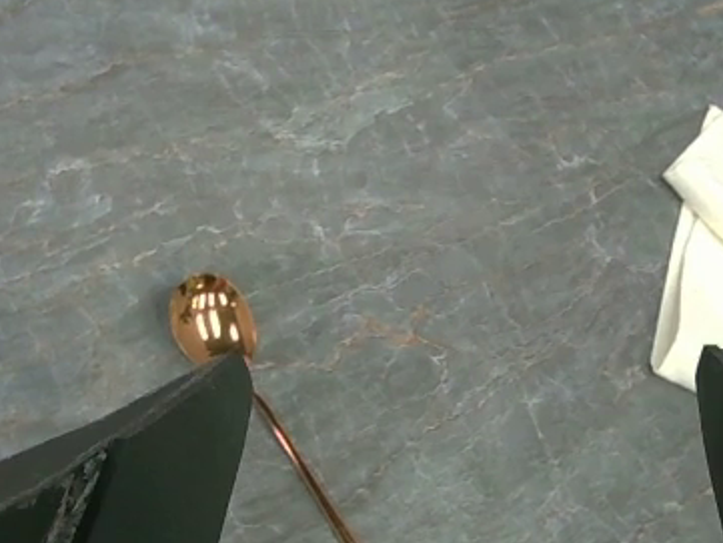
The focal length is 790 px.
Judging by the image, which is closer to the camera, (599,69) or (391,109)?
(391,109)

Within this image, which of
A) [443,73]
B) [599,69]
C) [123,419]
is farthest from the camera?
[599,69]

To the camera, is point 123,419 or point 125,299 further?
point 125,299

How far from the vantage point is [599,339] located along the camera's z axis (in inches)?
18.94

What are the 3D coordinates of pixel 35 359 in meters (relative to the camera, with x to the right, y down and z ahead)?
(-0.154, 0.042, 0.401)

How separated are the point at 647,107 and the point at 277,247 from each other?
1.013 feet

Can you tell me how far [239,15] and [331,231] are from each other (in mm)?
157

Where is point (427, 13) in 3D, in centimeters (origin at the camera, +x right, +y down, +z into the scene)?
(4.7, -18.2, 55.1)

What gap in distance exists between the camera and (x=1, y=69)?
0.457 meters

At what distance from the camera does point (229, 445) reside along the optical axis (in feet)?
0.471

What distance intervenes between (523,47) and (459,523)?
0.339 metres

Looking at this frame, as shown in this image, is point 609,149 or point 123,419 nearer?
point 123,419

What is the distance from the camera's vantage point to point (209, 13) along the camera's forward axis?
50.5 centimetres

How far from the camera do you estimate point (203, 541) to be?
0.130 metres

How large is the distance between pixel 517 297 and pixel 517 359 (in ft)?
0.132

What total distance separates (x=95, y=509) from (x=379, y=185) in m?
0.400

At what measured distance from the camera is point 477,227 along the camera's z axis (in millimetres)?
492

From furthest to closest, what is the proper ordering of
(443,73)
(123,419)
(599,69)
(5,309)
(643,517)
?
(599,69)
(443,73)
(643,517)
(5,309)
(123,419)

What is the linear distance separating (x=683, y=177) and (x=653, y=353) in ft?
0.436

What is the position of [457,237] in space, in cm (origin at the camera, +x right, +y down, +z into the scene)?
(6.0, -2.1, 48.6)

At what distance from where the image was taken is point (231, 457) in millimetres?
145

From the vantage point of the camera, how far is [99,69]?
471 millimetres

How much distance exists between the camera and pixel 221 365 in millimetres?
141
